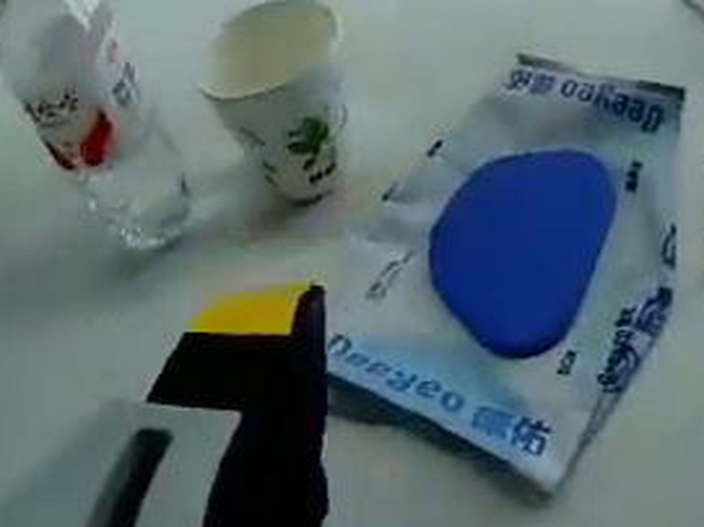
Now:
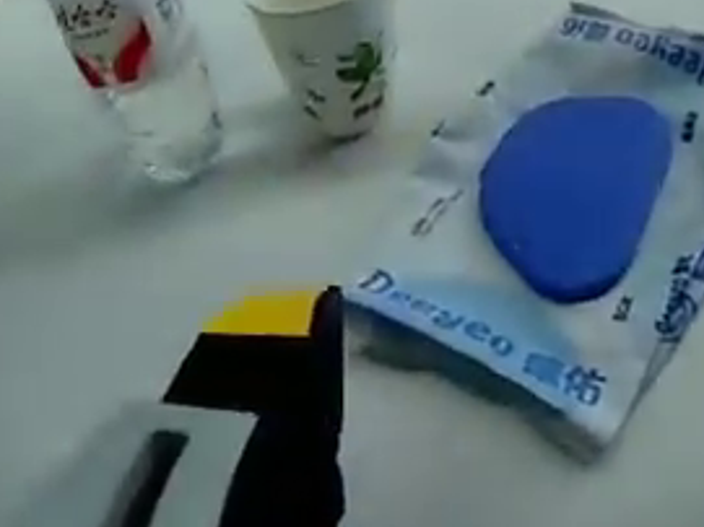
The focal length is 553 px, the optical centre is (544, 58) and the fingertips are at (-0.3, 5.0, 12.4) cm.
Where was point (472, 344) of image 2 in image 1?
[423, 403]
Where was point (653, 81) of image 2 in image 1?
[597, 132]
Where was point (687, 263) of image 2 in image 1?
[629, 315]
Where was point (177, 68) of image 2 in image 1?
[141, 145]
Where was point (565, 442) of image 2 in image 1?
[514, 489]
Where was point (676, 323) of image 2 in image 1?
[618, 374]
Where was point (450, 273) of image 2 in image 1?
[403, 334]
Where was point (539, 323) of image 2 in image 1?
[487, 378]
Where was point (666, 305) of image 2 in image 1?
[608, 357]
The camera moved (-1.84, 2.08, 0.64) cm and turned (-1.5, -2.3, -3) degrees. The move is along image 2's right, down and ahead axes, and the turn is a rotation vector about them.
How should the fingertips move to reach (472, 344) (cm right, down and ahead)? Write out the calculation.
In image 1: (423, 403)
Lens distortion: too large to triangulate
Depth by eye ≈ 15.6 cm
Right of the camera ≈ -2.3 cm
Down from the camera ≈ 9.0 cm
From the fingertips = (right, down, depth) − fingertips = (-2.3, 9.0, 15.6) − (-0.3, 5.0, 12.4) = (-2.0, 4.0, 3.2) cm
Between the fingers? no
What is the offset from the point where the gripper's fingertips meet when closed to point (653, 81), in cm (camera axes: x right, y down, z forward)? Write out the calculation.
In image 1: (597, 132)
Lens distortion: small
Without the rotation = (597, 132) rotated by (1.5, 2.3, 3) degrees = (616, 121)
Parallax in y = 121 − 81 = 40 px
Pixels from centre = 121 − 58 = 63 px
Depth = (focal length × move down − pixels from centre × move ahead) ÷ parallax = (553 × 2.08 − 63 × 0.64) ÷ 40 = (1150.24 − 40.32) ÷ 40 = 1109.92 ÷ 40 = 27.7 cm
Right of the camera = (x − centre x) × depth ÷ focal length = (653 − 544) × 27.7 ÷ 553 = 5.5 cm
Down from the camera = (y − centre y) × depth ÷ focal length = (81 − 58) × 27.7 ÷ 553 = 1.2 cm
From the fingertips = (right, down, depth) − fingertips = (5.5, 1.2, 27.7) − (-0.3, 5.0, 12.4) = (5.8, -3.8, 15.3) cm
Between the fingers? no
